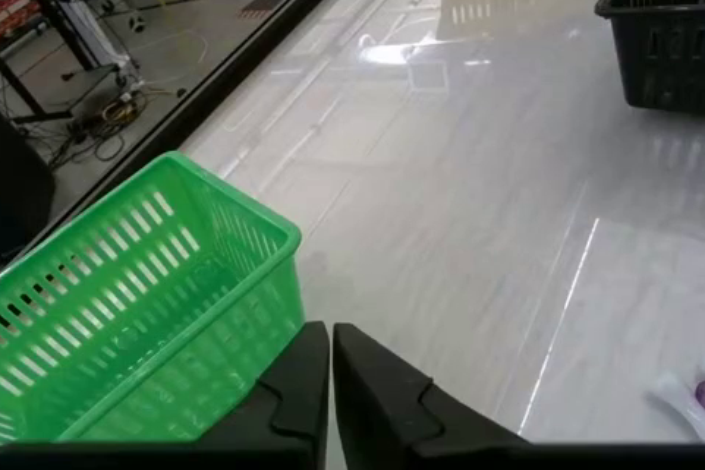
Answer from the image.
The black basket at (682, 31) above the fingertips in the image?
Yes.
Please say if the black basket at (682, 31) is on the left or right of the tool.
My answer: right.
